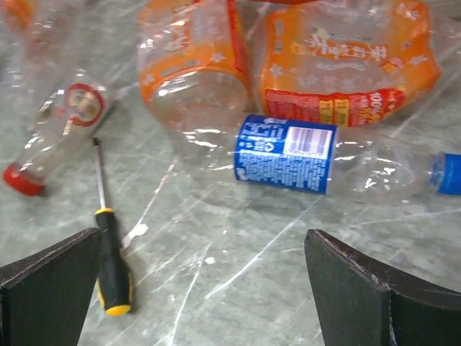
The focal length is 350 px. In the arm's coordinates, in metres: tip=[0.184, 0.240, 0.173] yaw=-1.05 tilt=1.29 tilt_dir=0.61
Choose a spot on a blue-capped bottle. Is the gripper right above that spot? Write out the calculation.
Blue-capped bottle: at (345, 162)
Spot straight below the gripper: (267, 289)
Error right in the picture ≈ 0.071 m
Error up in the picture ≈ 0.084 m
Picture right, in the arm's axes = (cos(yaw), sin(yaw)) = (cos(-1.05), sin(-1.05)) = (0.498, -0.867)
Picture up, in the arm's axes = (-sin(yaw), cos(yaw)) = (0.867, 0.498)
Move = error right × picture right + error up × picture up = 0.071 × (0.498, -0.867) + 0.084 × (0.867, 0.498) = (0.108, -0.020) m
New position = tip + move = (0.184, 0.240) + (0.108, -0.020) = (0.292, 0.220) m
Distance to move = √(0.108² + (-0.020)²) = 0.110 m
Lined up (within 0.02 m)? 0.110 ≥ 0.02, so no
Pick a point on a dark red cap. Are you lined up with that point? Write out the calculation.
Dark red cap: at (18, 181)
Spot straight below the gripper: (267, 289)
Error right in the picture ≈ -0.247 m
Error up in the picture ≈ 0.112 m
Picture right, in the arm's axes = (cos(yaw), sin(yaw)) = (cos(-1.05), sin(-1.05)) = (0.498, -0.867)
Picture up, in the arm's axes = (-sin(yaw), cos(yaw)) = (0.867, 0.498)
Move = error right × picture right + error up × picture up = -0.247 × (0.498, -0.867) + 0.112 × (0.867, 0.498) = (-0.026, 0.270) m
New position = tip + move = (0.184, 0.240) + (-0.026, 0.270) = (0.158, 0.510) m
Distance to move = √((-0.026)² + 0.270²) = 0.271 m
Lined up (within 0.02 m)? 0.271 ≥ 0.02, so no
